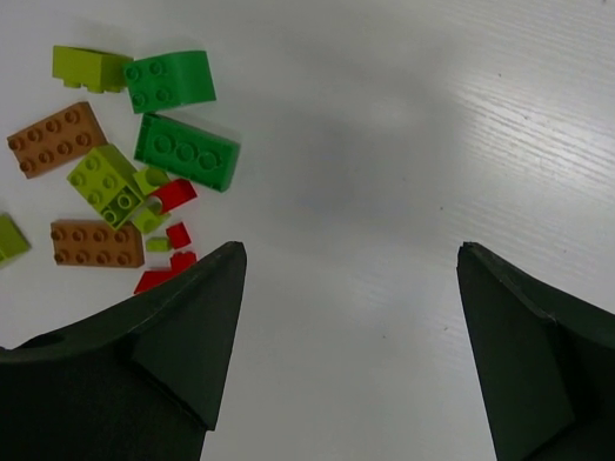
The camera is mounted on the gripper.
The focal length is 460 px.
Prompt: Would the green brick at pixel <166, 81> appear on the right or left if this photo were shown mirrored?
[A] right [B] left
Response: A

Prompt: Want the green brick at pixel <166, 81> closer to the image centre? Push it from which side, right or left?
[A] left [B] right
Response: A

